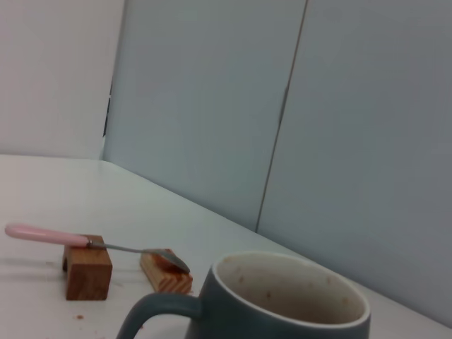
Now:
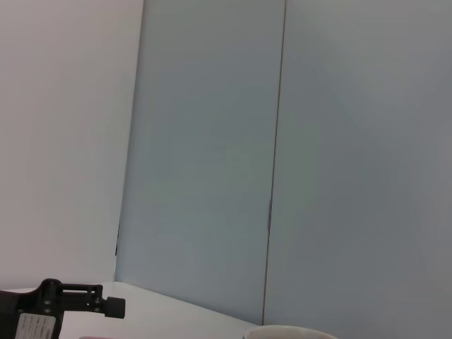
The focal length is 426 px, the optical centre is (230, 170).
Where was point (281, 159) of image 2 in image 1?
[309, 36]
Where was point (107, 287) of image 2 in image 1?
[94, 165]
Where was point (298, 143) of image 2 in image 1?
[335, 16]
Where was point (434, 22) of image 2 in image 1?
out of view
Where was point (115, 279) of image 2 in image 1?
[103, 158]
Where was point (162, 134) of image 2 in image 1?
out of view
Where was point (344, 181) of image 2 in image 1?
[386, 72]
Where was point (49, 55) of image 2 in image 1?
out of view
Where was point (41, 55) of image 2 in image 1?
out of view
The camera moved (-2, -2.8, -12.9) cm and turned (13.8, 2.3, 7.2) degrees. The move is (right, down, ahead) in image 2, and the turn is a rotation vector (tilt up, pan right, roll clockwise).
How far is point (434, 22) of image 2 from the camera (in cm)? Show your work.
Same point in image 1: out of view, so can't triangulate
Depth by eye ≈ 60.4 cm
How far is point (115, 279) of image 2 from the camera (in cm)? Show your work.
Same point in image 1: (103, 158)
Lens distortion: small
With the camera's turn undone = (103, 158) rotated by (-13.8, -2.3, -7.2) degrees = (86, 280)
Disparity in x = 86 − 115 = -29 px
Pixels from centre = 86 − 230 = -144 px
Depth = (focal length × move right − pixels from centre × move ahead) / disparity = (426 × (-2) − (-144) × (-12.9)) / (-29) = (-852 − 1857.6) / (-29) = -2709.6 / (-29) = 93.4 cm
